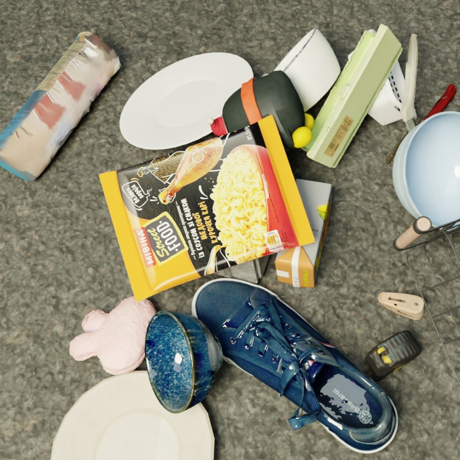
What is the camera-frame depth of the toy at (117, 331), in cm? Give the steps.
Edge pixels: (69, 341), (145, 341)
Physical size across the view: about 9.3 cm
Size in pixels = 145 - 69 = 76 px
Focal length: about 590 px
Depth = focal length * physical size / size in pixels = 590 * 9.3 / 76 = 72.2 cm
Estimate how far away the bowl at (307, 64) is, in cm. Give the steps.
Edge pixels: (292, 47), (326, 94)
Physical size across the view: about 8.0 cm
Size in pixels = sqrt((326 - 292)^2 + (94 - 47)^2) = 58 px
Depth = focal length * physical size / size in pixels = 590 * 8.0 / 58 = 81.4 cm
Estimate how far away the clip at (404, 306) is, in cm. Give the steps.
Edge pixels: (377, 300), (424, 308)
Physical size across the view: about 6.0 cm
Size in pixels = sqrt((424 - 377)^2 + (308 - 300)^2) = 48 px
Depth = focal length * physical size / size in pixels = 590 * 6.0 / 48 = 73.8 cm
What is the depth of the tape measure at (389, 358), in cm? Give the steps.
Edge pixels: (368, 370), (417, 339)
Physical size across the view: about 6.7 cm
Size in pixels = sqrt((417 - 368)^2 + (370 - 339)^2) = 58 px
Depth = focal length * physical size / size in pixels = 590 * 6.7 / 58 = 68.2 cm
